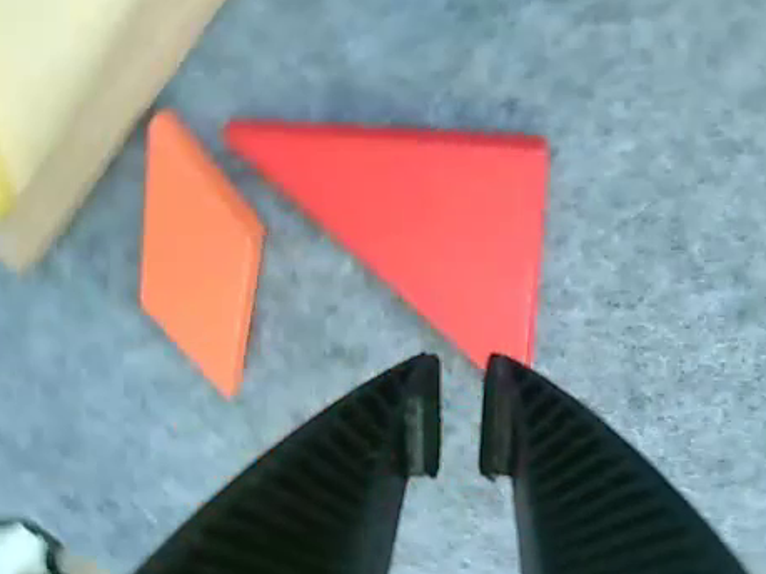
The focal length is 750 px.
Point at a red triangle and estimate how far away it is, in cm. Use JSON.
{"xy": [423, 221], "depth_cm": 16.7}
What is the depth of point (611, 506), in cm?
9.3
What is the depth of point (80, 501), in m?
0.22
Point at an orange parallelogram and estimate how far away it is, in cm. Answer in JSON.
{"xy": [197, 246], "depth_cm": 17.4}
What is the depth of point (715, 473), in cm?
20.1
